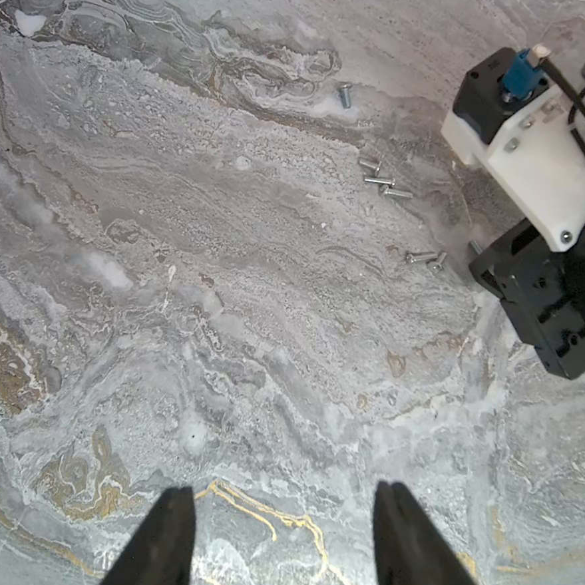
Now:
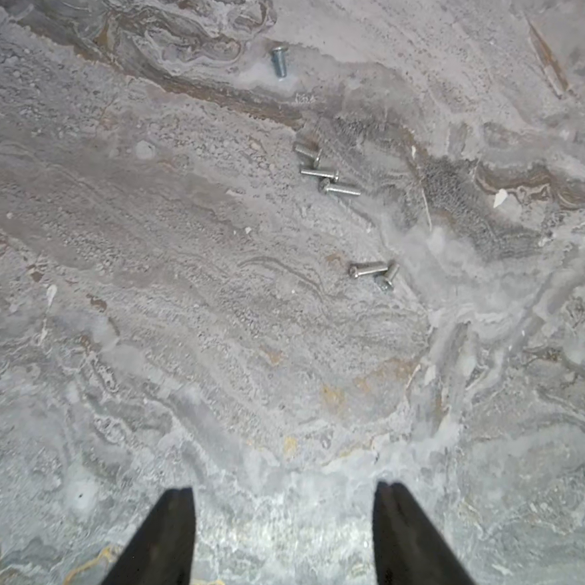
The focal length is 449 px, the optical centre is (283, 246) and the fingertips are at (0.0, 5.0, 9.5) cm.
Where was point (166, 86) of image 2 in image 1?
[258, 116]
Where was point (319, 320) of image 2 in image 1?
[383, 298]
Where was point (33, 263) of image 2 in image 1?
[158, 248]
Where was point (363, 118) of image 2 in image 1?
[412, 138]
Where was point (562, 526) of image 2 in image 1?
out of view
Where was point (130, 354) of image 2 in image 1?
[232, 321]
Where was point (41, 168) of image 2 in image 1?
[165, 176]
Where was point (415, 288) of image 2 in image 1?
[461, 274]
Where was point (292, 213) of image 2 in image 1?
[358, 212]
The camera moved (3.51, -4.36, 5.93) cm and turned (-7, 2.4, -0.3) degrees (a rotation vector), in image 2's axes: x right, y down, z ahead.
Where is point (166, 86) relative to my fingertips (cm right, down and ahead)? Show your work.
In image 1: (258, 116)
Lens distortion: small
Corrected for the turn = (258, 116) rotated by (7, -2.4, 0.3) degrees = (238, 53)
Parallax in x = 238 - 166 = 72 px
Pixels from centre = 238 - 283 = -45 px
Depth = (focal length * move right - pixels from centre * move ahead) / parallax = (449 * 3.51 - (-45) * 5.93) / 72 = (1575.99 - (-266.85)) / 72 = 1842.84 / 72 = 25.6 cm
Right of the camera ≈ -6.7 cm
Down from the camera ≈ -8.6 cm
From the fingertips = (right, down, depth) - fingertips = (-6.7, -8.6, 25.6) - (0.0, 5.0, 9.5) = (-6.7, -13.6, 16.1) cm
Between the fingers? no
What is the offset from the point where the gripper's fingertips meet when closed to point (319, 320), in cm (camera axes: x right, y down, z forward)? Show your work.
In image 1: (383, 298)
Lens distortion: small
Corrected for the turn = (383, 298) rotated by (7, -2.4, 0.3) degrees = (363, 243)
Parallax in y = 243 - 320 = -77 px
Pixels from centre = 243 - 246 = -3 px
Depth = (focal length * move down - pixels from centre * move ahead) / parallax = (449 * (-4.36) - (-3) * 5.93) / (-77) = (-1957.64 - (-17.79)) / (-77) = -1939.85 / (-77) = 25.2 cm
Right of the camera ≈ 2.0 cm
Down from the camera ≈ 3.9 cm
From the fingertips = (right, down, depth) - fingertips = (2.0, 3.9, 25.2) - (0.0, 5.0, 9.5) = (2.0, -1.1, 15.7) cm
Between the fingers? no
